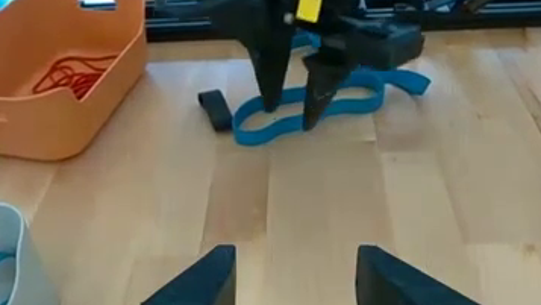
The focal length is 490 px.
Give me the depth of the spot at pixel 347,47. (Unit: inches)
13.6
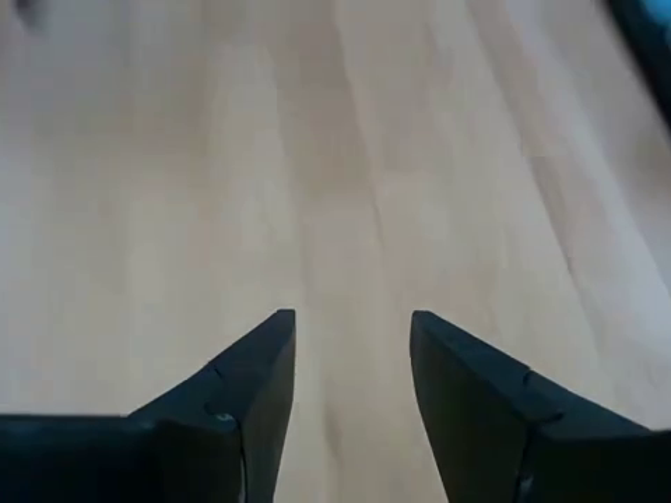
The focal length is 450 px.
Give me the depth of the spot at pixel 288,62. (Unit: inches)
11.8
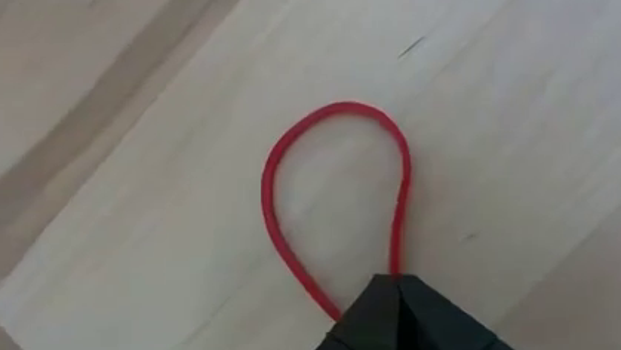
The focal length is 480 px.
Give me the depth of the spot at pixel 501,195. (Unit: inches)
3.8
